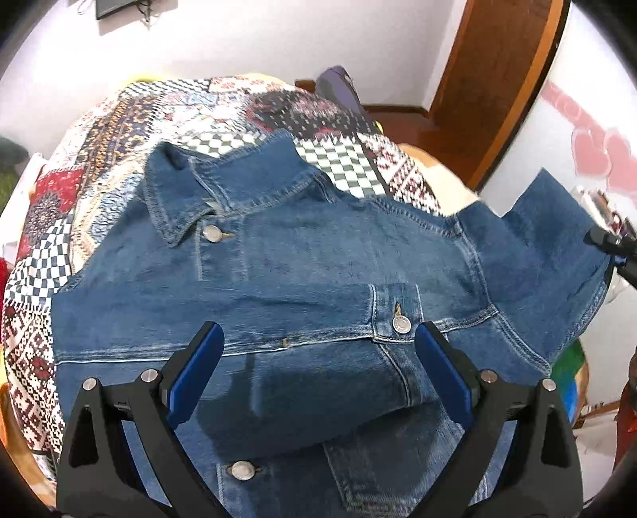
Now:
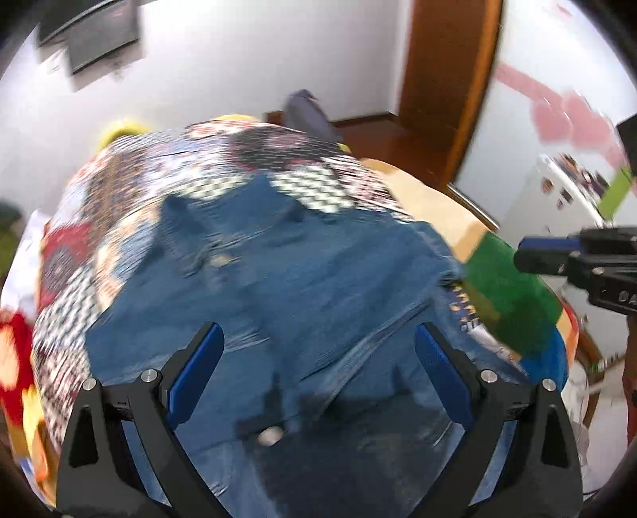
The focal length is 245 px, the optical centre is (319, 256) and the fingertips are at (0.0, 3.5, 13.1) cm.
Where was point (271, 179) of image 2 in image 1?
[291, 146]
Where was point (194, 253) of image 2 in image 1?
[180, 220]
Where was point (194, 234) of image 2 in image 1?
[185, 196]
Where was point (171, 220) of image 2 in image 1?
[157, 176]
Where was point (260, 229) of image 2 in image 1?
[269, 202]
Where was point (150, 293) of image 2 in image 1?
[123, 262]
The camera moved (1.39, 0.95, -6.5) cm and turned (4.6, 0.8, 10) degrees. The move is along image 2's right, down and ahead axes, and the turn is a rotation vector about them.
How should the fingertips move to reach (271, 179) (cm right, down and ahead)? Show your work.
Same point in image 1: (291, 146)
Lens distortion: small
With the camera's turn undone = (291, 146) rotated by (-4.6, -0.8, -10) degrees = (272, 175)
Parallax in y = 175 - 179 = -4 px, too small to triangulate
Depth: about 33.5 cm
Right of the camera: about -6.8 cm
Down from the camera: about -11.0 cm
From the fingertips = (right, down, depth) - fingertips = (-6.8, -11.0, 33.5) - (0.0, 3.5, 13.1) = (-6.8, -14.5, 20.4) cm
Is that point where the fingertips would close? no
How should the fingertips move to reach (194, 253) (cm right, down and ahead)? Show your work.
Same point in image 1: (180, 220)
Lens distortion: too large to triangulate
Depth: about 26.5 cm
Right of the camera: about -14.9 cm
Down from the camera: about -0.4 cm
From the fingertips = (right, down, depth) - fingertips = (-14.9, -0.4, 26.5) - (0.0, 3.5, 13.1) = (-14.9, -3.9, 13.4) cm
Is that point where the fingertips would close? no
